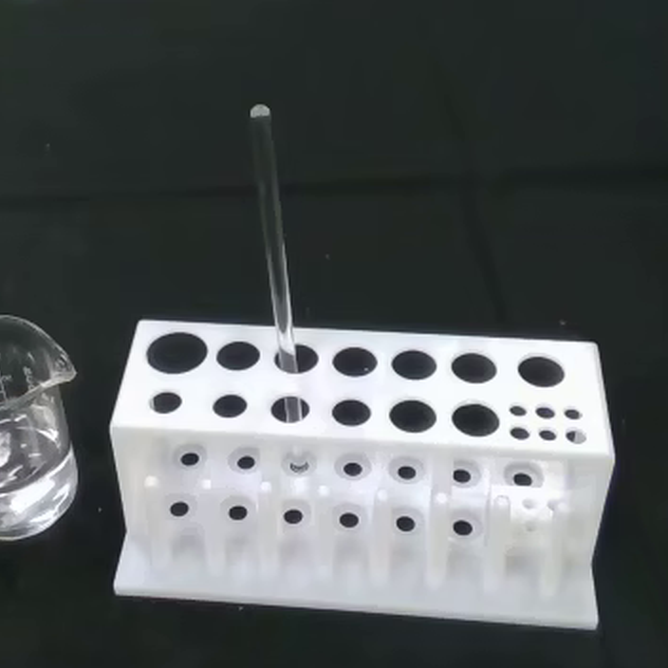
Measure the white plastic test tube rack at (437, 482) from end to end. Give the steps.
True size ~ 22.4 cm
Endpoints: (116, 461), (605, 486)
Apparent size = sqrt((605 - 116)**2 + (486 - 461)**2) = 490 px
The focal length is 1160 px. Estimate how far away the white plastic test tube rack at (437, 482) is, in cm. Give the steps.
Depth = focal length * true size / apparent size = 1160 * 22.4 / 490 = 53.0 cm
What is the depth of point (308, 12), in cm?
98.1
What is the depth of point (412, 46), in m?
0.94
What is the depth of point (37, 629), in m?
0.55
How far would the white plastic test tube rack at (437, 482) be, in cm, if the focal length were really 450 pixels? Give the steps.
Depth = focal length * true size / apparent size = 450 * 22.4 / 490 = 20.6 cm
